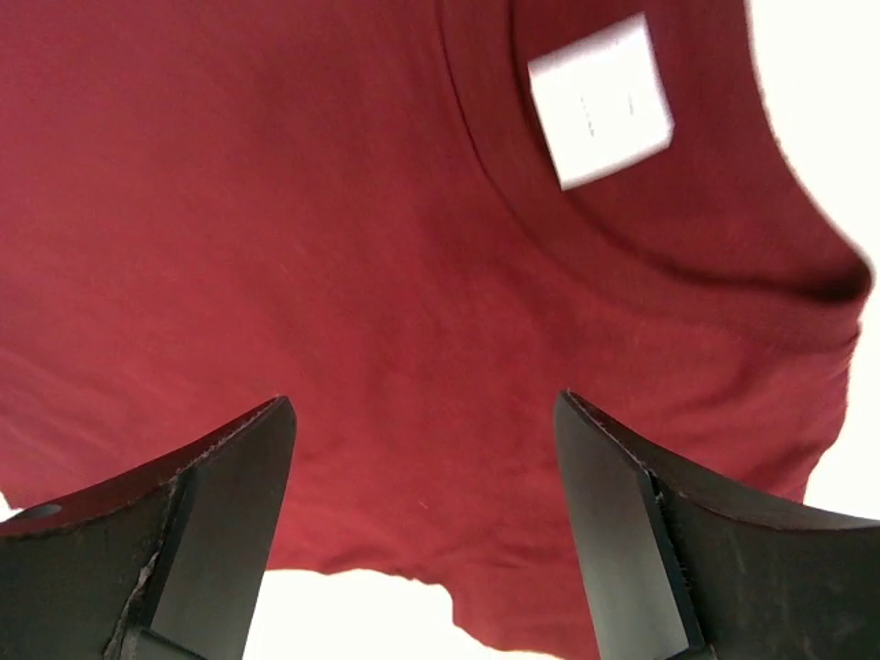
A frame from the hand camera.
Is the white label located at a straight-line distance greater than 4 cm from the gripper's fingertips?
A. Yes
B. No
A.
In image coordinates, must the white label move up or down to reach the maroon cloth at <264, 198>?
A. up
B. down
B.
Toward which side of the picture must the maroon cloth at <264, 198> be pushed to come into line with the gripper?
A. right
B. left
A.
